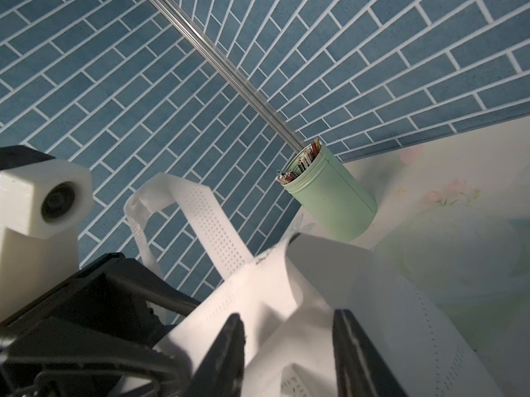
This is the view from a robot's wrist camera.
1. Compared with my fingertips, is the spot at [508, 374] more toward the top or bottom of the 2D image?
Bottom.
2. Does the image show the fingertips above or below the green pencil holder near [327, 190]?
Below.
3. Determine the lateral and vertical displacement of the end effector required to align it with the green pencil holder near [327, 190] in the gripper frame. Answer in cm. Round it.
Right by 8 centimeters / down by 15 centimeters.
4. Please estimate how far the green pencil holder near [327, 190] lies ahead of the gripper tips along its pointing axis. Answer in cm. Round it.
About 34 centimeters.
